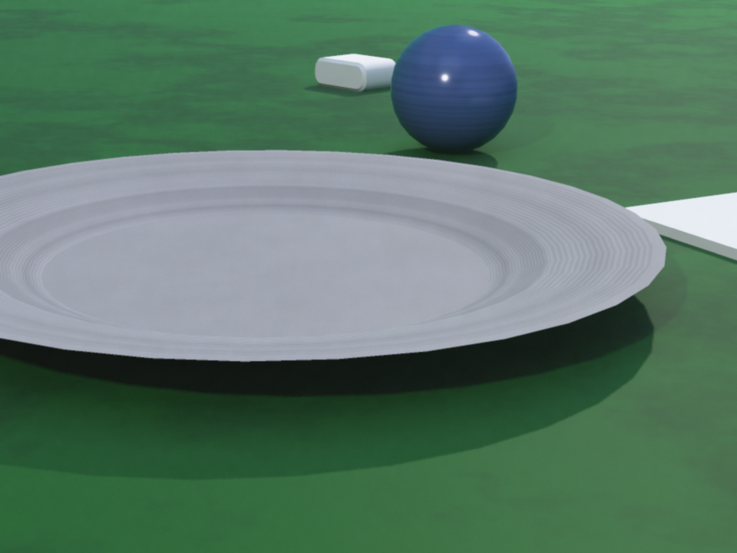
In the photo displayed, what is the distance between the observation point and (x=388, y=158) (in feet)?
1.505

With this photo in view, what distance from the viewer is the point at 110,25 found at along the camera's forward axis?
98.1 centimetres

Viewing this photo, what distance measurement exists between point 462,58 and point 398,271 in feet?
0.571

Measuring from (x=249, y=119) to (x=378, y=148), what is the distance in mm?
87

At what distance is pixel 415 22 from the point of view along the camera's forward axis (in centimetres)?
103.4

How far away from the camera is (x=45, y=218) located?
0.397m

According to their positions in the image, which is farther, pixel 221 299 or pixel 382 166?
pixel 382 166

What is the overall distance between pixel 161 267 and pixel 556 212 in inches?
4.64

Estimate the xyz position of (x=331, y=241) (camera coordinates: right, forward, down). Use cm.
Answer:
(-1.1, 39.6, -1.0)

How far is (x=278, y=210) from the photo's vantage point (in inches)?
16.90

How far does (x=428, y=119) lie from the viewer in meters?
0.524

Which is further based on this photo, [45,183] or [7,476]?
[45,183]

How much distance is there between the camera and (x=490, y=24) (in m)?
1.031

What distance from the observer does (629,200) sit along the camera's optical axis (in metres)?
0.470

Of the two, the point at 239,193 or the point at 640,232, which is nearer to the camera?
the point at 640,232

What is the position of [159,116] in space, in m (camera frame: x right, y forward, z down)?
(-0.096, 0.619, -0.074)

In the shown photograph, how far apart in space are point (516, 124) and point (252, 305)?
303 mm
